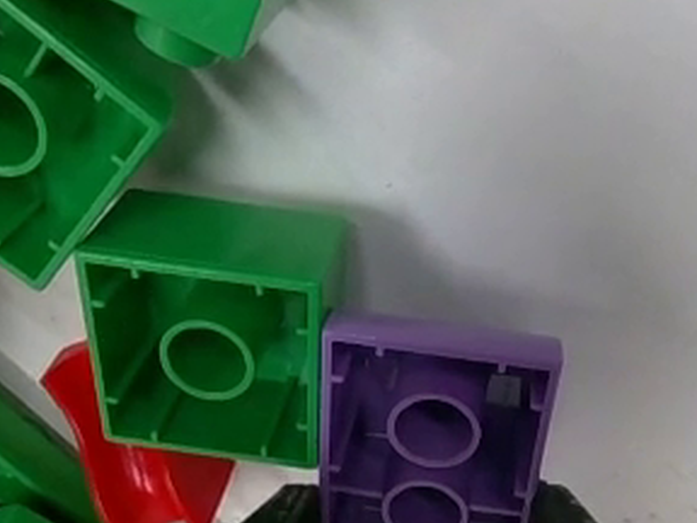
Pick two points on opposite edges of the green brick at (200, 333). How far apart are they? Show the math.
True size ≈ 3.5 cm
Edge pixels: (184, 448), (219, 201)
Size in pixels = √((219 - 184)² + (448 - 201)²) = 249 px
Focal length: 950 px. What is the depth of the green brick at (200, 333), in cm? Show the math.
Distance from the camera = focal length × true size / size in pixels = 950 × 3.5 / 249 = 13.4 cm
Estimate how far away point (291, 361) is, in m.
0.14
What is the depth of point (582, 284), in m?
0.14
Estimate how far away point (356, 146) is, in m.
0.13
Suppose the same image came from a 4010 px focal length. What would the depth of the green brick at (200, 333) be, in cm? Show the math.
Distance from the camera = focal length × true size / size in pixels = 4010 × 3.5 / 249 = 56.4 cm
